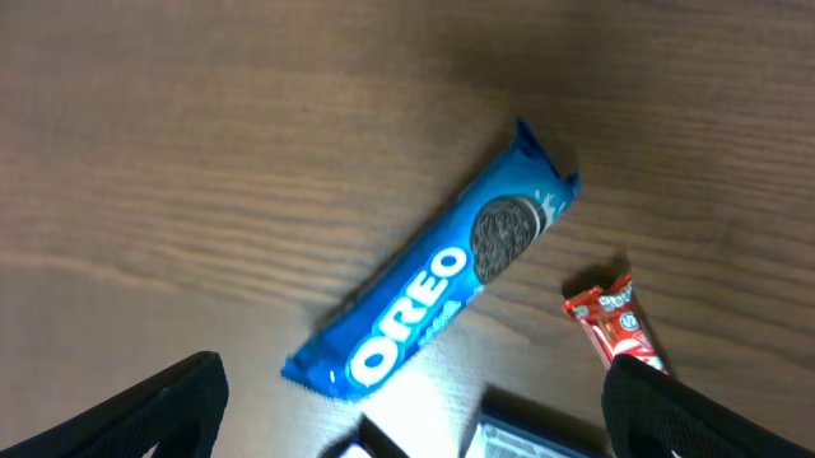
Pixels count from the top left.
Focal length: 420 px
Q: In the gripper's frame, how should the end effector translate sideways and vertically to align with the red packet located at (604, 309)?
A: It's 10.1 cm right and 5.9 cm down.
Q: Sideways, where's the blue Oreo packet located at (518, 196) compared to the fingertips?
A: Looks like 5.0 cm right.
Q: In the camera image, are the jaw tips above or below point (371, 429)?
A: In the camera image, the jaw tips are above point (371, 429).
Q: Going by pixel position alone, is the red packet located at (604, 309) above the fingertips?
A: Yes.
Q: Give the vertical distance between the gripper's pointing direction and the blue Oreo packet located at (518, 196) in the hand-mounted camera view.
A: 0.2 cm up in the wrist view.
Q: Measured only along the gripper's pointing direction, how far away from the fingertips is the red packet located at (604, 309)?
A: Approximately 10.3 cm.
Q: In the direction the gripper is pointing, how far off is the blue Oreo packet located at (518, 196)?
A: The blue Oreo packet located at (518, 196): 10.7 cm.
